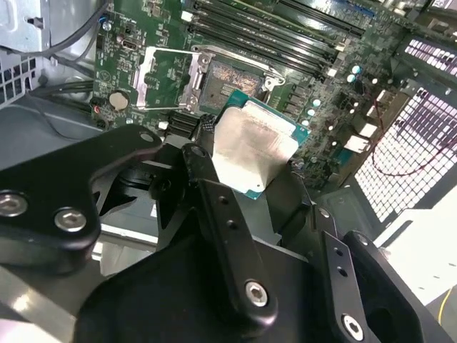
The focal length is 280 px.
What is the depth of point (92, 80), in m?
0.321
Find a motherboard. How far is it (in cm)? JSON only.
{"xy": [313, 58], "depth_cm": 28.4}
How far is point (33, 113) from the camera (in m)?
0.314
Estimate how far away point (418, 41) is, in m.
0.253
